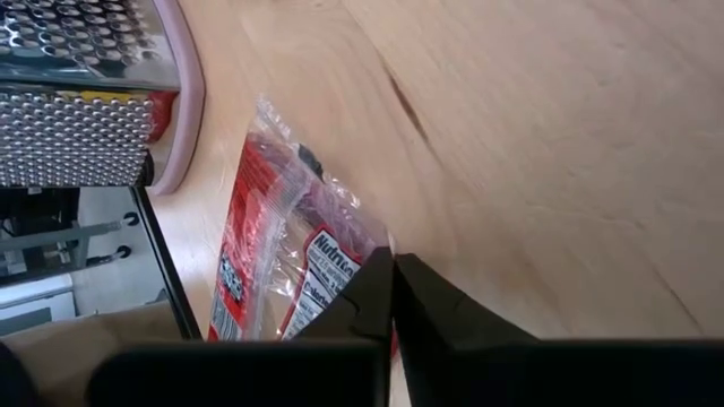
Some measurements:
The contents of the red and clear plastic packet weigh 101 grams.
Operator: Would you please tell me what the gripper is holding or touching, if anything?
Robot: It seems to be touching the plastic packet.
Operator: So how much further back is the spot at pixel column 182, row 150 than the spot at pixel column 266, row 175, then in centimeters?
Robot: 4.8
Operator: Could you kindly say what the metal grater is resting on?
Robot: The metal grater is on the wooden tabletop.
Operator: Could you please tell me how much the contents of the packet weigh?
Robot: The contents of the packet weigh 101 grams.
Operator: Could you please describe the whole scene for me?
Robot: A pale wooden tabletop fills most of the view, with a clear and red plastic packet and a metal grater with a pinkish edge on it. Dark gripper parts reach in from the bottom of the photo. Beyond the table's edge at the left, a pale floor and some equipment with casters can be seen.
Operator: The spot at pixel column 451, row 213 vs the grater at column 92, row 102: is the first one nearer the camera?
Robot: Yep
